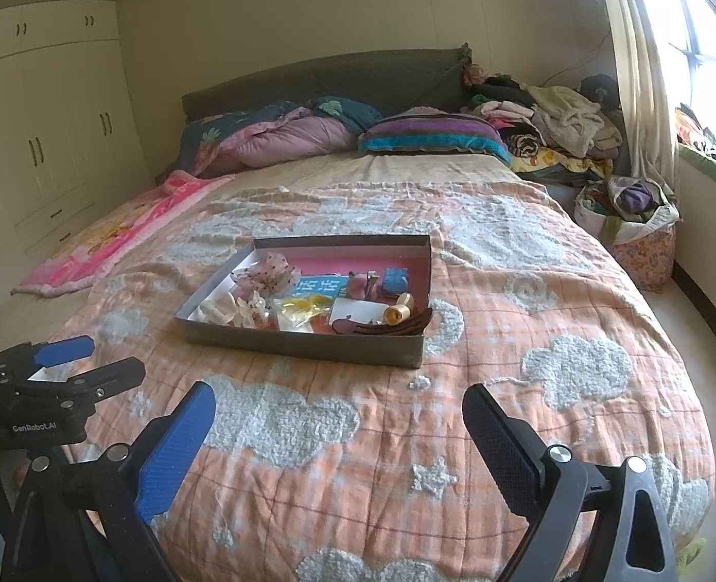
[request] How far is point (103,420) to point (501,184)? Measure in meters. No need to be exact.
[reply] about 0.92m
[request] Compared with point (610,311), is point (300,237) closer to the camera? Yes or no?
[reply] no
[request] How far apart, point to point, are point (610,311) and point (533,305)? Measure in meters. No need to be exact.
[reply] about 0.12m
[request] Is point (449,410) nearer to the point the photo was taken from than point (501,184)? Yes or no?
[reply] yes
